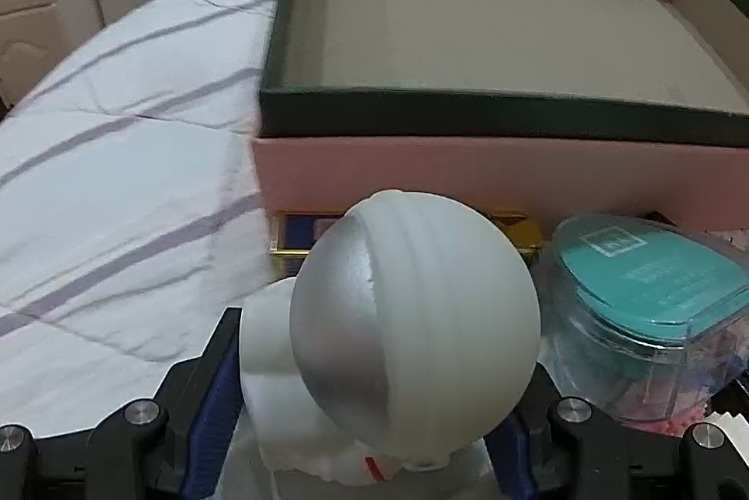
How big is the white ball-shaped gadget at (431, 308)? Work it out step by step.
Physical size ~ 4.0 cm
Edges: (326, 414), (504, 236)
Size in the image = sqrt((504 - 326)**2 + (414 - 236)**2) = 252 px
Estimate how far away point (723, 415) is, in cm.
9.2
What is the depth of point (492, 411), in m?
0.067
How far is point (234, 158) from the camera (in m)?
0.174
